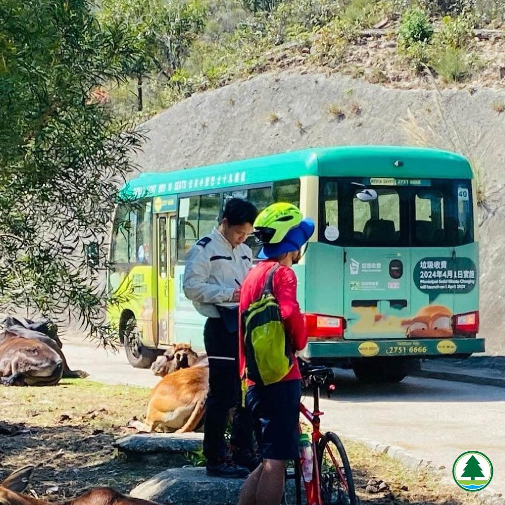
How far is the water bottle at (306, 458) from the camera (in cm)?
585.9
